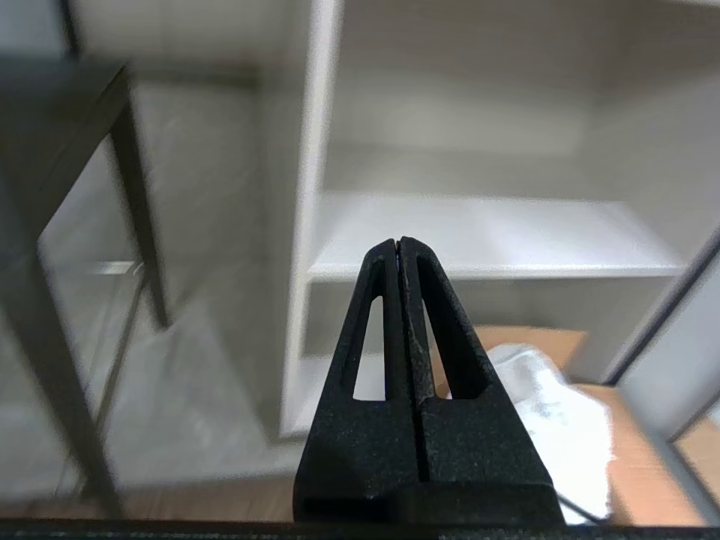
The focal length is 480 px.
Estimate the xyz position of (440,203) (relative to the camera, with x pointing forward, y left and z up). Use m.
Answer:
(0.729, -0.123, 0.099)

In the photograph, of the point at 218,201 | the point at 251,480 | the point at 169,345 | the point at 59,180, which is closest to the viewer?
the point at 59,180

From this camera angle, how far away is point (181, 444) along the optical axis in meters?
0.866

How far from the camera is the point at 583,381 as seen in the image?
0.909 m

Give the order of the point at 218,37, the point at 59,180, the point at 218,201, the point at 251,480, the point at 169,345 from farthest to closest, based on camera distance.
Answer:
the point at 218,37 → the point at 218,201 → the point at 169,345 → the point at 251,480 → the point at 59,180

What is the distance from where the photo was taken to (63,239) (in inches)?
48.87

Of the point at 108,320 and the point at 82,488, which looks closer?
the point at 82,488

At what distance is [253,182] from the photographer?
5.143 feet

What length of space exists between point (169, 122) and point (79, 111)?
1345 millimetres

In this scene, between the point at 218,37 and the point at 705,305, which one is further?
the point at 218,37

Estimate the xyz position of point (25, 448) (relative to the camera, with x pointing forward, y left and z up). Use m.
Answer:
(0.820, 0.568, -0.304)

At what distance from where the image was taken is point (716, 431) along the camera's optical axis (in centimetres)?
78.3

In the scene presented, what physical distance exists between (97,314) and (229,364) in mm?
328

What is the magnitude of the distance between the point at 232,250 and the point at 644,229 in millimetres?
952

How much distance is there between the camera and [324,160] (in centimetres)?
78.4

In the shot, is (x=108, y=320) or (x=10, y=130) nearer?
(x=10, y=130)

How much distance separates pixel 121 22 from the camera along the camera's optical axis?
6.337ft

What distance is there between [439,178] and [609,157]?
0.312 metres

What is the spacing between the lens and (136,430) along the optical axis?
2.864ft

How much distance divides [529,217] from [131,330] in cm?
83.6

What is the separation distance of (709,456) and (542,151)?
0.577m

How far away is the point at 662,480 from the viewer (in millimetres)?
706

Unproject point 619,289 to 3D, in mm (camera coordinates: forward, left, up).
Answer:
(813, -440, -32)
